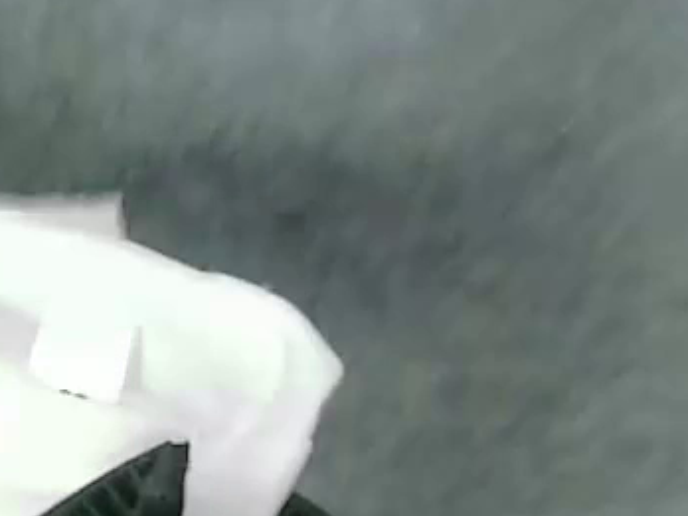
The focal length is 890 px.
Operator: Does the gap between the lens and the spot at pixel (370,287) exceed 10 cm?
Robot: Yes
Operator: Can you tell how far the spot at pixel (522,76) is from the camera in cm?
Robot: 33.8 cm
Operator: What is the direct line distance between the spot at pixel (530,226) and the spot at pixel (449,433) in cm?
Robot: 8.2 cm
